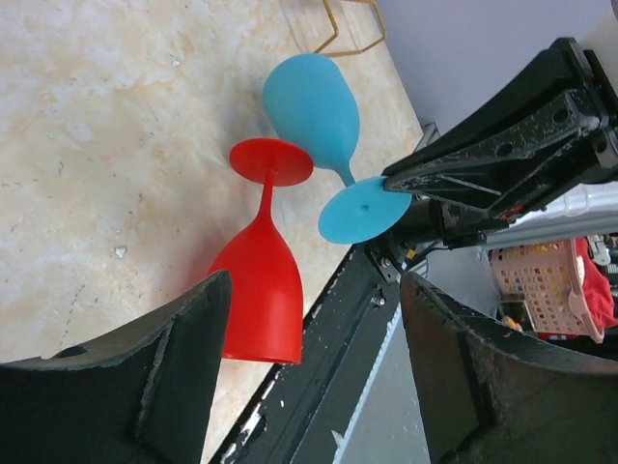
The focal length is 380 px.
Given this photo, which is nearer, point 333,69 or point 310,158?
point 310,158

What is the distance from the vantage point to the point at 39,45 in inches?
9.57

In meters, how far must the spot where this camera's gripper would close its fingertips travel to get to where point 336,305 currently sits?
0.28

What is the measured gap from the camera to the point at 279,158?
319mm

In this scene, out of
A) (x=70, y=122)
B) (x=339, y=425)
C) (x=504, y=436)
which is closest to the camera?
(x=504, y=436)

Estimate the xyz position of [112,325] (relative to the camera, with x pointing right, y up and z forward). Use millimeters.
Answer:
(-133, -61, 248)

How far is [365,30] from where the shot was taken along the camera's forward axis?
1.997 feet

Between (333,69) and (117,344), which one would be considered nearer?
(117,344)

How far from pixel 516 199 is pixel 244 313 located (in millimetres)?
194

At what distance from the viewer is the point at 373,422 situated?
435 mm

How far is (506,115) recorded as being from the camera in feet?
0.72

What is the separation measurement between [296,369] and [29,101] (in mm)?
298

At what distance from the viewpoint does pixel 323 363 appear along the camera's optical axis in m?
0.39

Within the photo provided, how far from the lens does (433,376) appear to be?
10.7 cm

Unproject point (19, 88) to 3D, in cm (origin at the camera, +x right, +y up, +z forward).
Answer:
(-18.2, 8.9, 23.1)

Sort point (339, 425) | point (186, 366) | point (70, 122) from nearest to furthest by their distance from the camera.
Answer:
point (186, 366) < point (70, 122) < point (339, 425)

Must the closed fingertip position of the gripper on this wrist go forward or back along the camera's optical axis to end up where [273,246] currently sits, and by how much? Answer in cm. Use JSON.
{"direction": "forward", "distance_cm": 13.4}

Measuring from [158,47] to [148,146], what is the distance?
3.54 inches

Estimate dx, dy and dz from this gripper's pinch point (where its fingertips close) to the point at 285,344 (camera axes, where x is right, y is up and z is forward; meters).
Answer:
(-0.020, -0.057, 0.107)

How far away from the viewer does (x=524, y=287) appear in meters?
0.84

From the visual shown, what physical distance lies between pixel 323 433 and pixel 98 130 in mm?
332

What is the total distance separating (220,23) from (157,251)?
23.8 centimetres

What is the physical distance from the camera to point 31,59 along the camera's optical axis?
0.782 feet

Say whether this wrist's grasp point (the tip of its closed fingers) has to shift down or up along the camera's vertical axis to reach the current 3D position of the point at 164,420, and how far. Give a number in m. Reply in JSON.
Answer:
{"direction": "down", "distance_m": 0.024}

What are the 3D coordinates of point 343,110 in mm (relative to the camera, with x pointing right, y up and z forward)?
(25, 104, 322)

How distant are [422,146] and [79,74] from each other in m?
0.58

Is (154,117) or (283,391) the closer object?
(154,117)
